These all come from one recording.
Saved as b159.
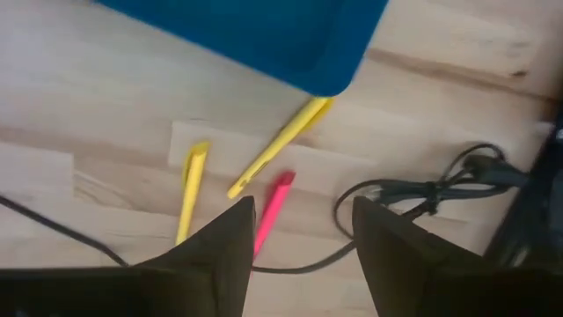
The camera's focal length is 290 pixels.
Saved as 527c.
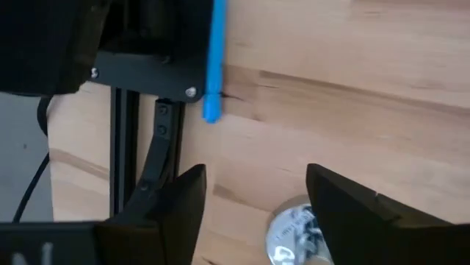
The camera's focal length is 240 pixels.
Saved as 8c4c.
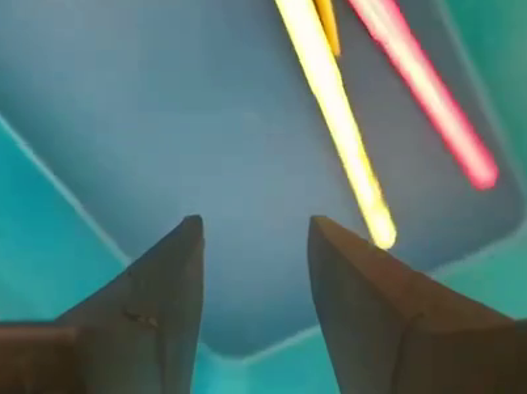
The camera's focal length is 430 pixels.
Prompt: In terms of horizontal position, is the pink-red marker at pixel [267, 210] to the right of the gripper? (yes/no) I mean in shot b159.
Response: no

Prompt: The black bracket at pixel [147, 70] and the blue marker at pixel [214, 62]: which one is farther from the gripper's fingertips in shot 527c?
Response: the black bracket

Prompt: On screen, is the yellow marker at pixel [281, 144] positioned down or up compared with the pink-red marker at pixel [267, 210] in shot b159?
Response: up

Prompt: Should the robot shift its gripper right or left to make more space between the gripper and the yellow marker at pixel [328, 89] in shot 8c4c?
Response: left

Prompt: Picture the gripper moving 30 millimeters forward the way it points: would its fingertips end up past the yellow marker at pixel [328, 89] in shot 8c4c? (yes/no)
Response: no

